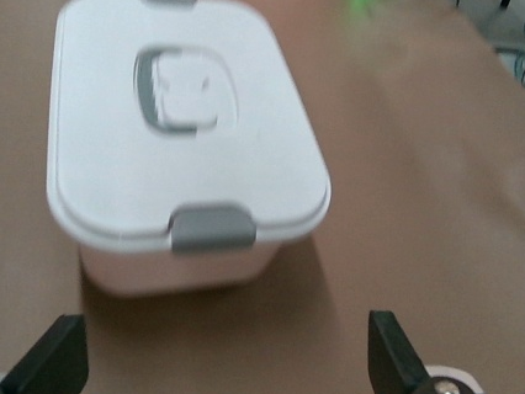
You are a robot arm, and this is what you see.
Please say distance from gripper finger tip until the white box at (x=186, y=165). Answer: Something like 24.7 centimeters.
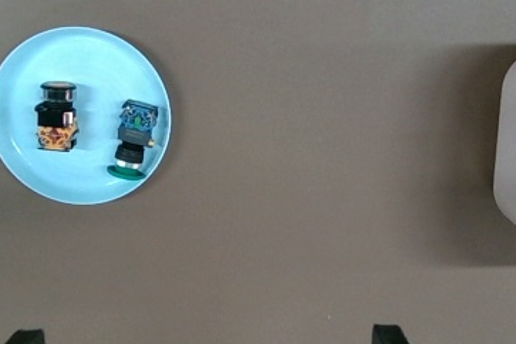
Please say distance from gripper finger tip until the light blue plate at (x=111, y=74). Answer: Something like 44.4 centimeters.
